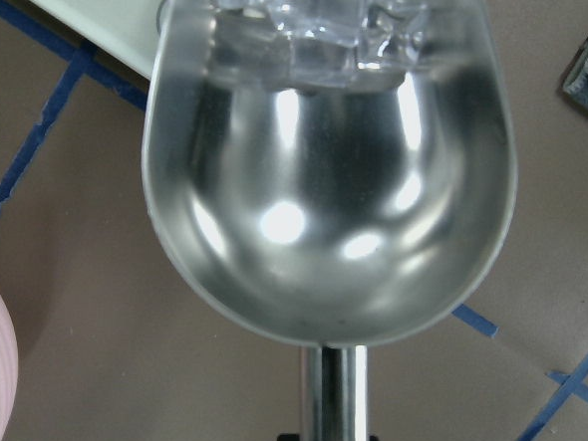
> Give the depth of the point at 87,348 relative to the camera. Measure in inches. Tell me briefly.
The point at 87,348 lies at roughly 12.2 in from the camera.
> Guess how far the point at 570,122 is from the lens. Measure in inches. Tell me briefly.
The point at 570,122 has a depth from the camera of 11.7 in.
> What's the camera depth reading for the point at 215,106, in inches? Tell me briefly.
From the lens, the point at 215,106 is about 6.1 in away.
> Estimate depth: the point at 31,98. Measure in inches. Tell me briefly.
The depth of the point at 31,98 is 10.9 in.
